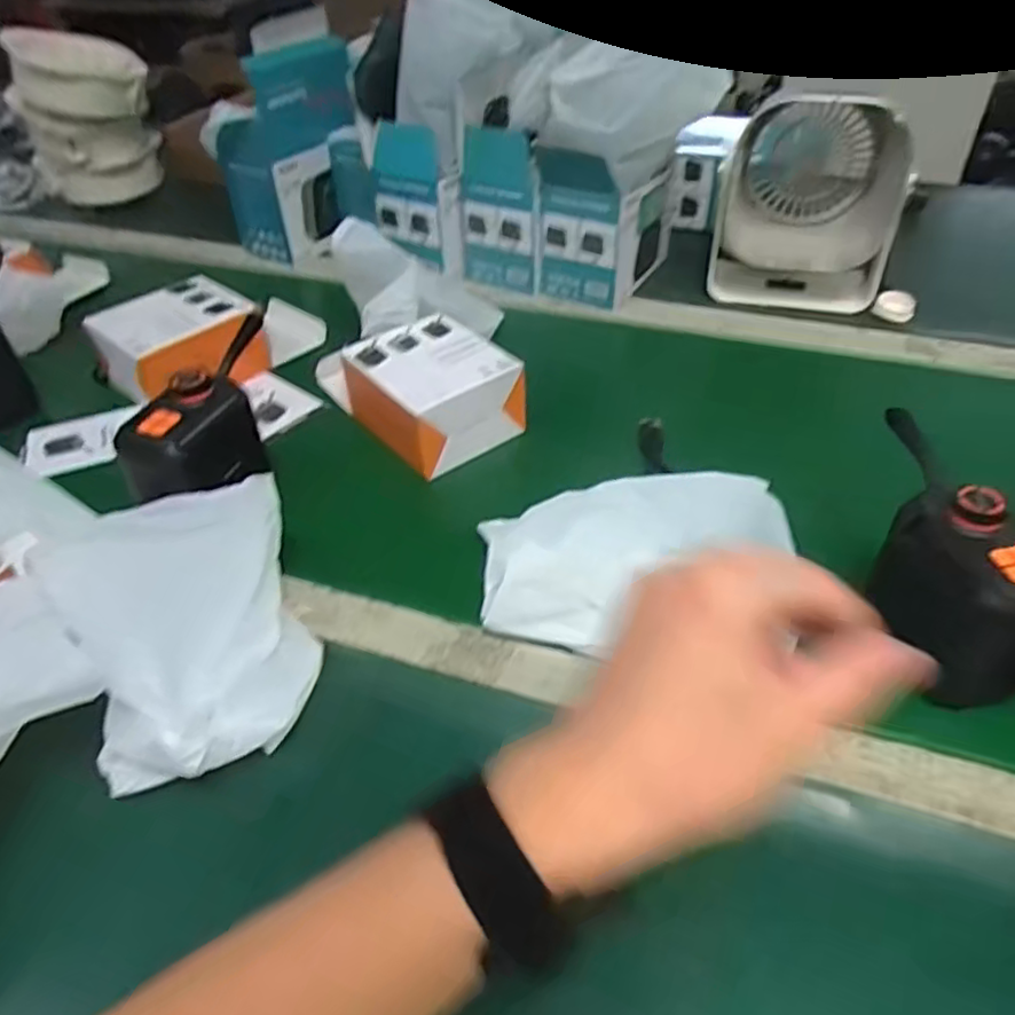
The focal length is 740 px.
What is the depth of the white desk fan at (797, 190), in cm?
70.8
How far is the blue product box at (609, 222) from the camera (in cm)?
72.0
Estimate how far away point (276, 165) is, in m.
0.75
